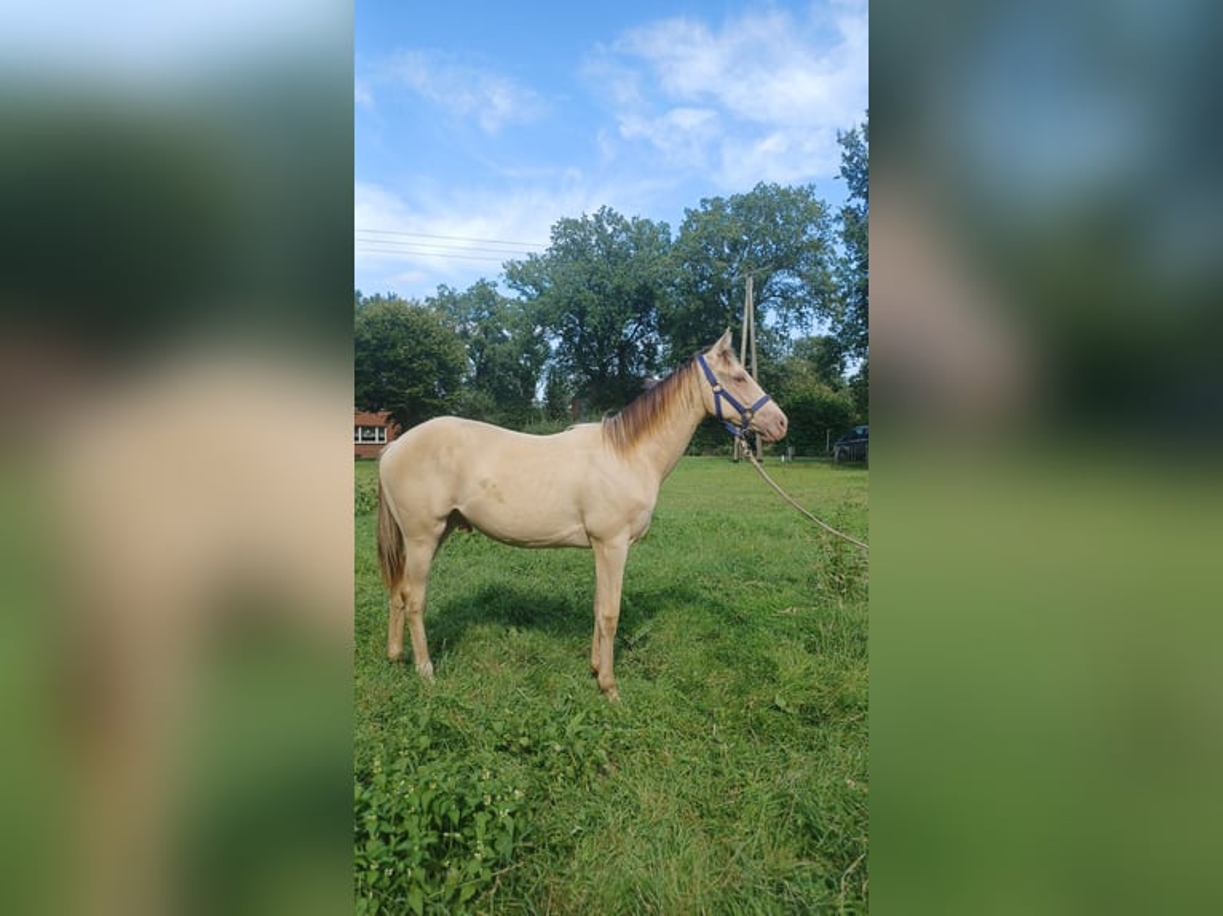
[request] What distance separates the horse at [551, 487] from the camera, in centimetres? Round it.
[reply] The horse at [551, 487] sits about 313 cm away.
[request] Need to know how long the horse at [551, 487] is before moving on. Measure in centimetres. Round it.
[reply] Estimated 206 cm.
